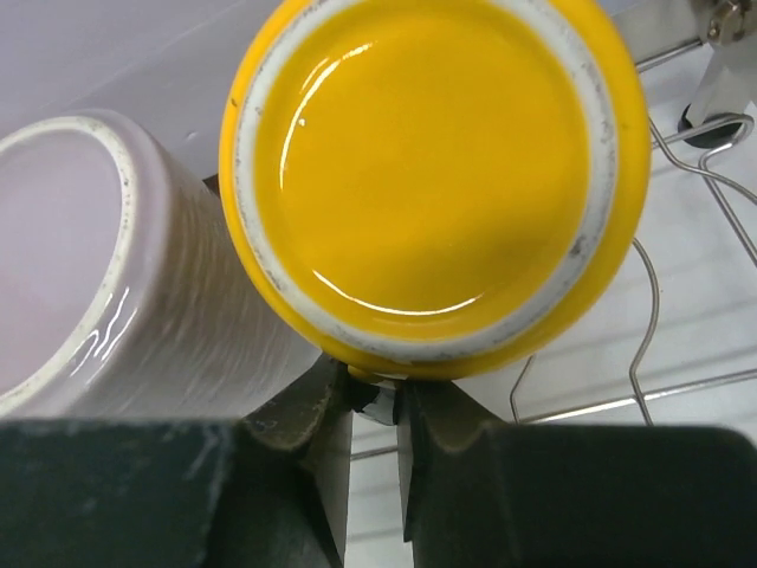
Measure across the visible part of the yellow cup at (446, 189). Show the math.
True span ≈ 8.9 cm
Edge pixels: (221, 189), (645, 189)
Span in pixels = 645 - 221 = 424 px
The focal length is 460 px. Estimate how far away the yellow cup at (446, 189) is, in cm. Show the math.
Depth = focal length × true span / span in pixels = 460 × 8.9 / 424 = 9.7 cm
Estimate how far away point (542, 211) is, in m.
0.093
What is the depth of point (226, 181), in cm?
10.5
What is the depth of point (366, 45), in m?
0.099
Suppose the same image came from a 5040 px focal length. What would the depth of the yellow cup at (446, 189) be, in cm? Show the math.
Depth = focal length × true span / span in pixels = 5040 × 8.9 / 424 = 105.8 cm
